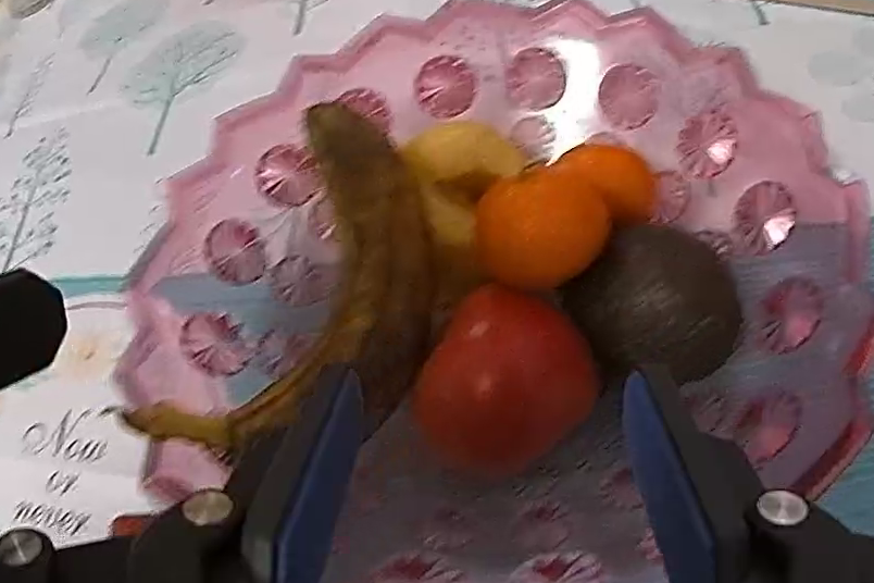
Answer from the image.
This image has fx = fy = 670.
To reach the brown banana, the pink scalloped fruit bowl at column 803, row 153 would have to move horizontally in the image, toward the left.
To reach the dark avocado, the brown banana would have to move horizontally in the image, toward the right.
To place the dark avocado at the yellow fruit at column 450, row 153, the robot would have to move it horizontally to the left in the image.
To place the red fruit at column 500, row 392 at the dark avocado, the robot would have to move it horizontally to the right in the image.
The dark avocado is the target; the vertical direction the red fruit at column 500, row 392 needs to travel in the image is up.
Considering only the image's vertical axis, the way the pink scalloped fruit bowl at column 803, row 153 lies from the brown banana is up.
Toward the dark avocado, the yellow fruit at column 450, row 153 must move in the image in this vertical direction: down.
